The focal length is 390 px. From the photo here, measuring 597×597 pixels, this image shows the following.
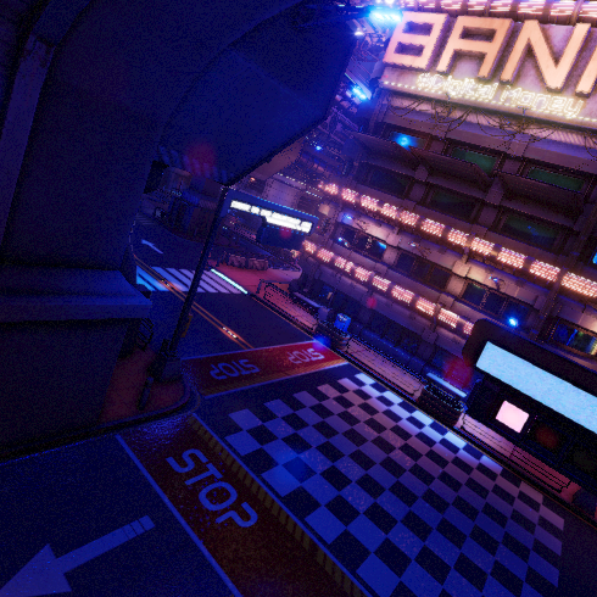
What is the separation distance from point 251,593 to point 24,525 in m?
4.87

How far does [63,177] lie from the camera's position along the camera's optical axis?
857 cm

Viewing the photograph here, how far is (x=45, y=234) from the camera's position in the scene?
8880 millimetres

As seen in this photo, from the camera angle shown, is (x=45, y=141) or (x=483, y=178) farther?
(x=483, y=178)

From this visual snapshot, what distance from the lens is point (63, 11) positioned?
6505mm

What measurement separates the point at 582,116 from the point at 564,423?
787 inches

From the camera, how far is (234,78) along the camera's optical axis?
1028cm

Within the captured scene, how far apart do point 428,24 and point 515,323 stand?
19.3 metres

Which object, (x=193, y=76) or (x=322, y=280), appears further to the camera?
(x=322, y=280)

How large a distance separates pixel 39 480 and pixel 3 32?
362 inches

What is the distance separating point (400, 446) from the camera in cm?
1656

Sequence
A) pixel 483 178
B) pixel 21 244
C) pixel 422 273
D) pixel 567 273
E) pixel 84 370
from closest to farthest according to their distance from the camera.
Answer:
pixel 21 244 < pixel 84 370 < pixel 567 273 < pixel 483 178 < pixel 422 273

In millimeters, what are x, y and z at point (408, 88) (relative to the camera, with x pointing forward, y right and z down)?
(24340, 7353, -13966)

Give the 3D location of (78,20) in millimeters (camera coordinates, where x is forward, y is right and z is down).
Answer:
(7017, -3882, -4979)

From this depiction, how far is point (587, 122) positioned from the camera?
18.3m

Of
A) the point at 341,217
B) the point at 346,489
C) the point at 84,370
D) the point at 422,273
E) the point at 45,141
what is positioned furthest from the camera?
the point at 341,217

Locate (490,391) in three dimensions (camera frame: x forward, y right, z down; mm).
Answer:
(6601, 3351, 1604)

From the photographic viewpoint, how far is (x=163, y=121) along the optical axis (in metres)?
9.36

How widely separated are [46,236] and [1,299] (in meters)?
1.52

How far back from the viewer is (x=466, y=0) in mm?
22174

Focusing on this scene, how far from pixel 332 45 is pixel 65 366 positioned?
38.0 ft

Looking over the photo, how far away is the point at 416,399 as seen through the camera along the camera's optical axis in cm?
2127

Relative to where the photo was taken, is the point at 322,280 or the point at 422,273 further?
the point at 322,280
